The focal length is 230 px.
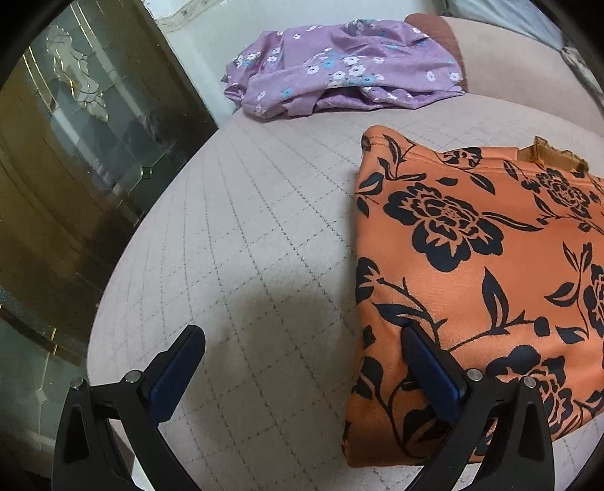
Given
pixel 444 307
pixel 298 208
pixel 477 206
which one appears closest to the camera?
pixel 444 307

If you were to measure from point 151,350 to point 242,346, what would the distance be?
0.104m

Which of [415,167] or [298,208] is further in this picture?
[298,208]

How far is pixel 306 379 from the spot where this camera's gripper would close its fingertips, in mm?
37

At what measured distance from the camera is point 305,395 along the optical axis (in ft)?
0.393

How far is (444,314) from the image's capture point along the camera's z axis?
0.299 ft

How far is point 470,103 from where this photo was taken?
275mm

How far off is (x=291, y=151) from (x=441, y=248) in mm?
254

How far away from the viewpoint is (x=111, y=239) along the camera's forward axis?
55.5cm

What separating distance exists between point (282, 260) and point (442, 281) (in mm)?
122

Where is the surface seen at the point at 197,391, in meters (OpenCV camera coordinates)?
(-0.076, 0.097, 0.138)

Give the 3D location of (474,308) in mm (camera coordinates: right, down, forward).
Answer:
(84, 24, 87)

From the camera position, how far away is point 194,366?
0.094 meters

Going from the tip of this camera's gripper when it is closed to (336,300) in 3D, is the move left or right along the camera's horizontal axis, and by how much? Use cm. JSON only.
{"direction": "right", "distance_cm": 2.4}

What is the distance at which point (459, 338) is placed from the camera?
0.271 feet

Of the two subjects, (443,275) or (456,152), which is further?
(456,152)

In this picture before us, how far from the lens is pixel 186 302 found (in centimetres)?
19.2

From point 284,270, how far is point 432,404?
13.9 centimetres

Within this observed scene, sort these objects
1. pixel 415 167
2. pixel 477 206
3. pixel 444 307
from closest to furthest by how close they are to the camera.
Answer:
pixel 444 307 < pixel 477 206 < pixel 415 167

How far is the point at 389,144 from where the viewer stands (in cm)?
15.6

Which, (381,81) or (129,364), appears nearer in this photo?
(129,364)

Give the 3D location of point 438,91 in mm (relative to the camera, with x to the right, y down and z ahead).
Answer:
(264, -319, 297)

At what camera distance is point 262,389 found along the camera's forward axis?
0.422 feet

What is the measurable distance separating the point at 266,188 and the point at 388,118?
21.8 centimetres

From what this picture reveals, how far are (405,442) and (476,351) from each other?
0.050 m

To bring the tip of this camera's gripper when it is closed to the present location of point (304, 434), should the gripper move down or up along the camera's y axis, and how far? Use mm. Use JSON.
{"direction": "down", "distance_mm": 66}

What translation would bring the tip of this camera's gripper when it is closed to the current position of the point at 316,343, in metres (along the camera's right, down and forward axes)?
(0.010, 0.018, 0.007)
